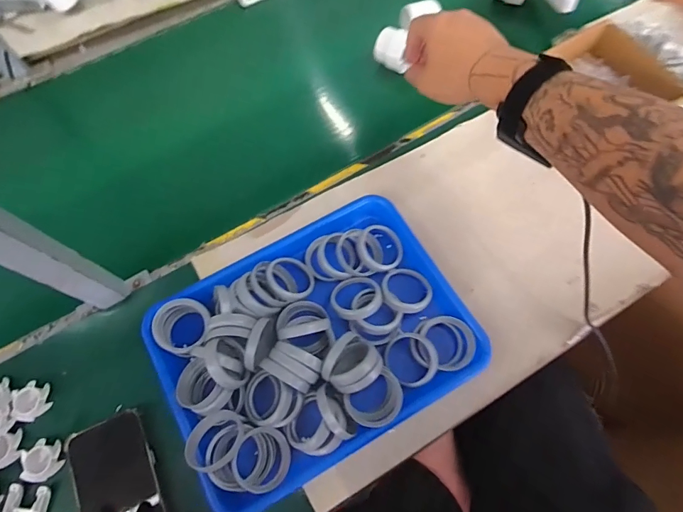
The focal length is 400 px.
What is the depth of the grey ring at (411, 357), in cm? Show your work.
Endpoints: (411, 332), (411, 387)
True size: about 6.0 cm
Apparent size = 387 - 332 = 55 px
Depth = focal length * true size / apparent size = 400 * 6.0 / 55 = 43.6 cm
